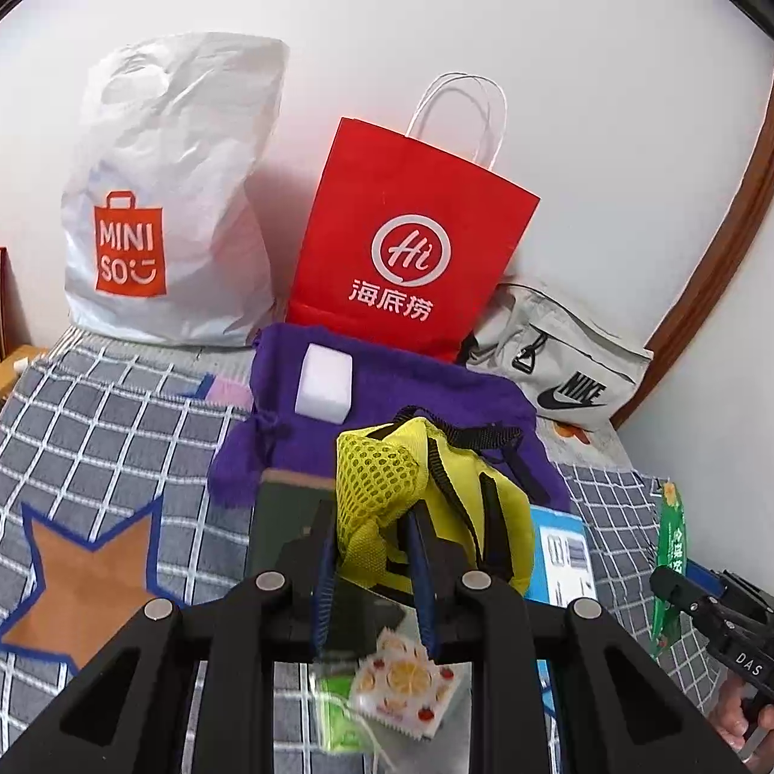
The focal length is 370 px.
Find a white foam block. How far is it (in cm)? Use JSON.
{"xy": [324, 381], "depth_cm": 36.4}
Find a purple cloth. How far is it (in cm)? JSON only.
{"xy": [376, 396], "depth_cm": 42.3}
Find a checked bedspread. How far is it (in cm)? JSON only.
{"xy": [95, 433], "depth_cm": 26.5}
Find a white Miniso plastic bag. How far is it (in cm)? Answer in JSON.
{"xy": [166, 199], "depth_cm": 22.6}
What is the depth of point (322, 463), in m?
0.335
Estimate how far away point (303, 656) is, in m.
0.066
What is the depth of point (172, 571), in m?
0.218
